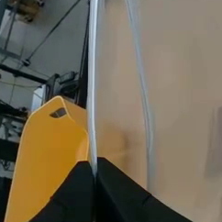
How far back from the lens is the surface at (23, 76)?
9.9 feet
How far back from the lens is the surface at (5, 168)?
7.8 feet
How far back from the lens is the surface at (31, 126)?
1.7 feet
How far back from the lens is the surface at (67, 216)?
0.2 feet
